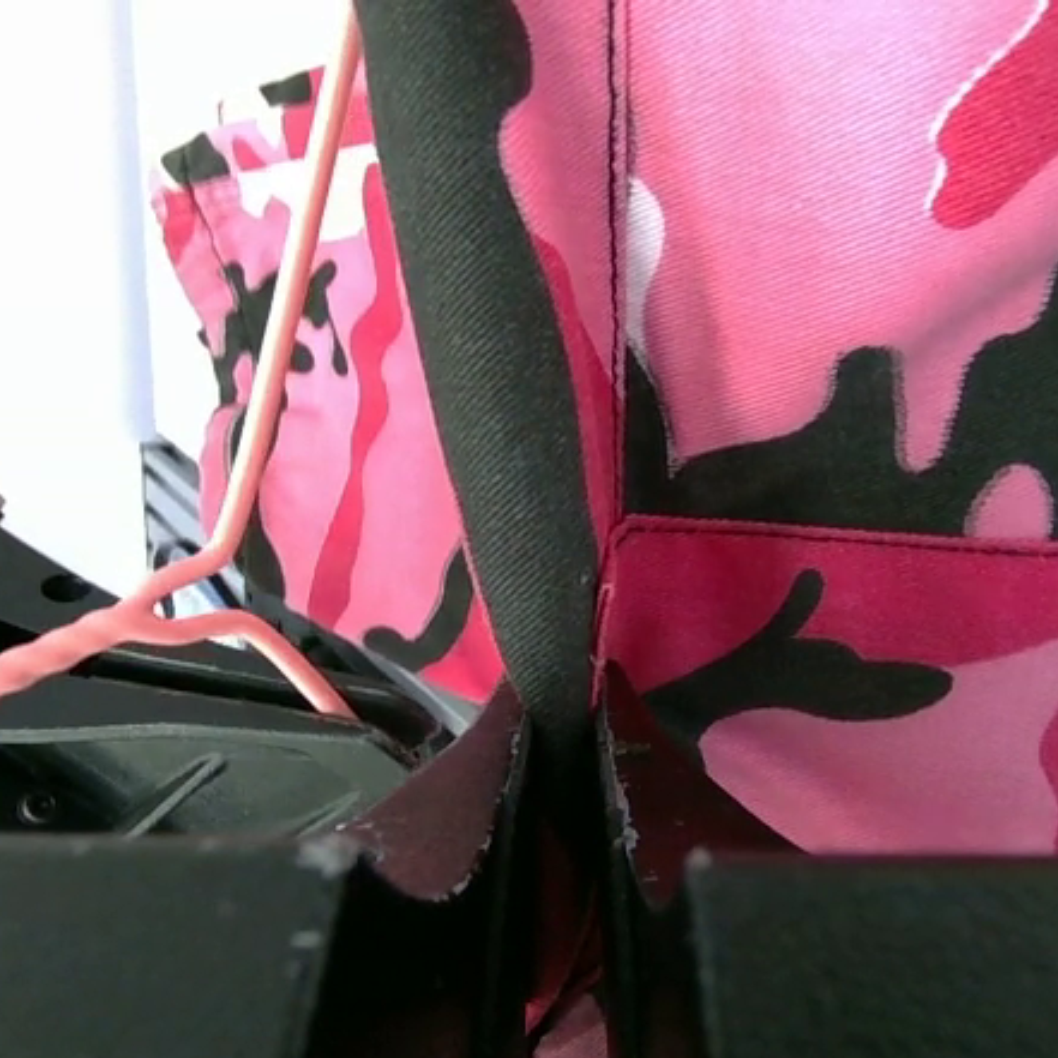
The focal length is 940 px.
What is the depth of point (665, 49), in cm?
13.1
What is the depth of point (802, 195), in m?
0.13
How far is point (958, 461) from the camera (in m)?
0.13
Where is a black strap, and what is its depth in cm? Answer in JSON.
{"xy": [447, 61], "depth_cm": 11.6}
